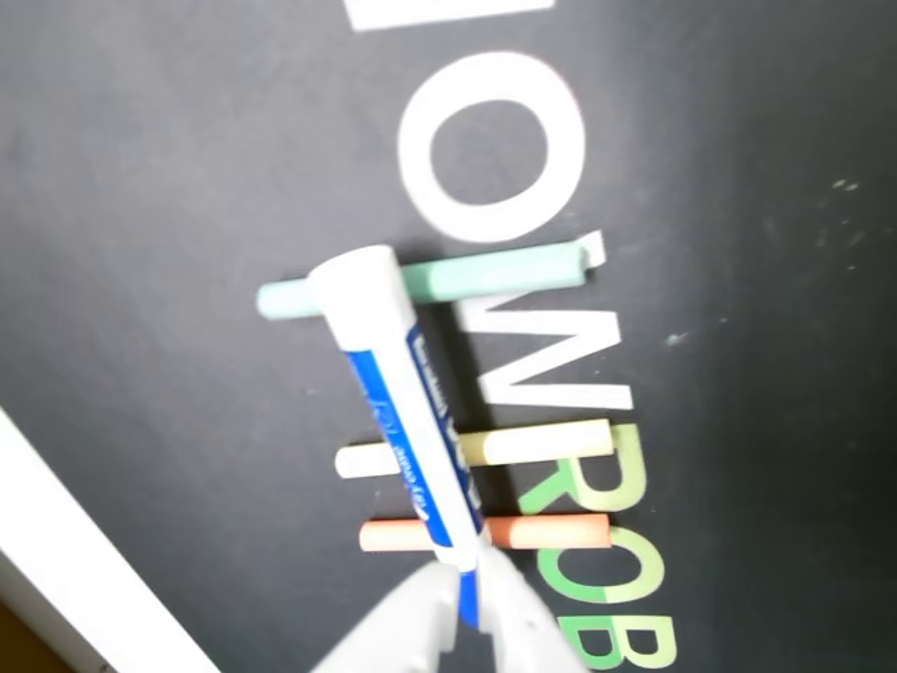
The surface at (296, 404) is zero millimetres above the work surface.
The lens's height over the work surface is one hundred thirteen millimetres.
